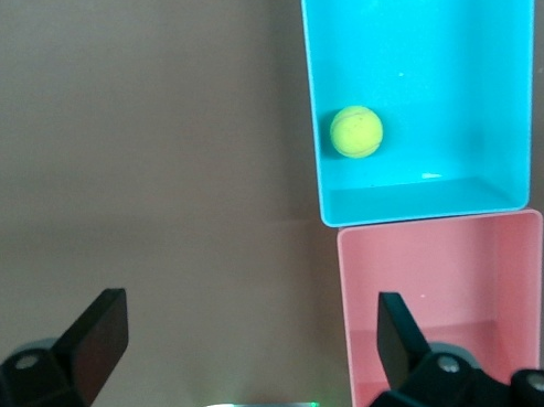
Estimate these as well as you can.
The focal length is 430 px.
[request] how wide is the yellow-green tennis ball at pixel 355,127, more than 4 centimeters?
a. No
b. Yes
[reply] b
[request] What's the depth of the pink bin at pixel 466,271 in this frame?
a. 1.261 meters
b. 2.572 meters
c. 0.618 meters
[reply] c
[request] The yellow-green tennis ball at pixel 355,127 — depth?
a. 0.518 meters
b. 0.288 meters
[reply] a
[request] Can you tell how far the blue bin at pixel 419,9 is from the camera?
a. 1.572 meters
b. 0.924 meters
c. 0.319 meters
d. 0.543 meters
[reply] d
